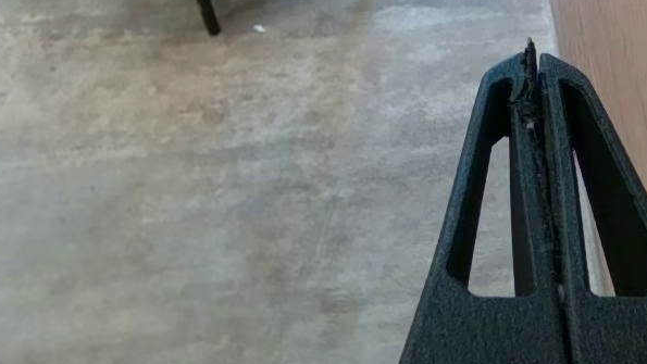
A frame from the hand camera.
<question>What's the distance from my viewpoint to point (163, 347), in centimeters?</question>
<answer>124.6 centimeters.</answer>
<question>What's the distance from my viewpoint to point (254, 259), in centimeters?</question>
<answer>129.2 centimeters.</answer>
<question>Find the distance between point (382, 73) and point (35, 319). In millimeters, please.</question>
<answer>758 millimeters.</answer>
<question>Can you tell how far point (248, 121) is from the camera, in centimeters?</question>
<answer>147.0 centimeters.</answer>
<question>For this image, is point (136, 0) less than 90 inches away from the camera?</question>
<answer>Yes.</answer>
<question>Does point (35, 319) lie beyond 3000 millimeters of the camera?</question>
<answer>No.</answer>
